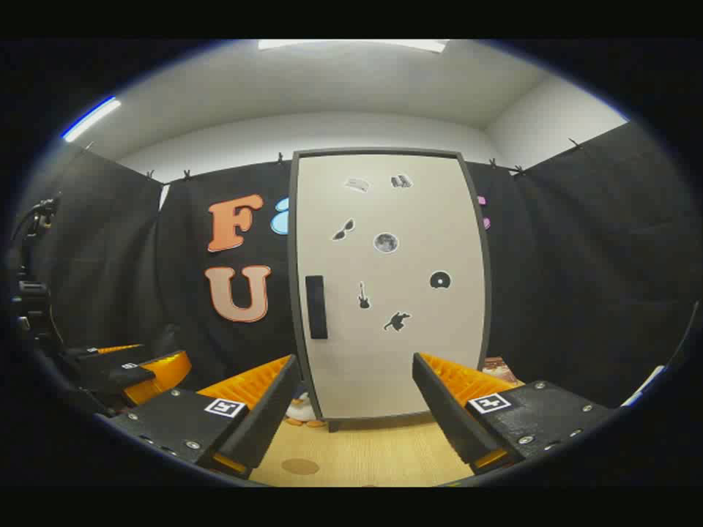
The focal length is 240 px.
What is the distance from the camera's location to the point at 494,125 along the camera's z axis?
1705mm

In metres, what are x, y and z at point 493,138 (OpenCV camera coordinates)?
(1.489, -1.499, 1.773)

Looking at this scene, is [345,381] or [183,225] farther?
[183,225]

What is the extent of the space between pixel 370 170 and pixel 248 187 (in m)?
0.821

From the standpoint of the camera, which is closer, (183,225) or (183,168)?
(183,225)

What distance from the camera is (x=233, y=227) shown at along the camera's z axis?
0.988 metres

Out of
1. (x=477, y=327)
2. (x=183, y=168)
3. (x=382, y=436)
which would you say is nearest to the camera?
(x=477, y=327)

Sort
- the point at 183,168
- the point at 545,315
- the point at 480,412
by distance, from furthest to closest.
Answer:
the point at 183,168 → the point at 545,315 → the point at 480,412

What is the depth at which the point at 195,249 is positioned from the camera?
0.979 m

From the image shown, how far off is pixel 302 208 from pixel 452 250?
31.1 cm

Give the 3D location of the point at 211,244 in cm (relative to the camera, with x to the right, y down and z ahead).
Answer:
(-67.6, -11.0, 97.8)

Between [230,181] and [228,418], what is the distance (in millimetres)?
1278

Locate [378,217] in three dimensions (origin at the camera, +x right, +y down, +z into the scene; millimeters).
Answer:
(51, -100, 440)

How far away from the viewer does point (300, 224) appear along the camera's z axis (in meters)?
0.445

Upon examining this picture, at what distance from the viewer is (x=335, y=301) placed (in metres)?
0.425

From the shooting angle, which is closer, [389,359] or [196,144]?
[389,359]

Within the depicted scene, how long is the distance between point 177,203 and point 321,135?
128.8 centimetres

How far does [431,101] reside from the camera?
1.575 meters

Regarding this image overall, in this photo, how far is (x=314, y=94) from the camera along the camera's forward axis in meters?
1.478

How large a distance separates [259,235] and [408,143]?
1536 millimetres

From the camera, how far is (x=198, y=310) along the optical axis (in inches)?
37.76

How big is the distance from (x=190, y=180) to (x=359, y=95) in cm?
157.5

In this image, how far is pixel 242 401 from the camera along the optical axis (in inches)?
3.25
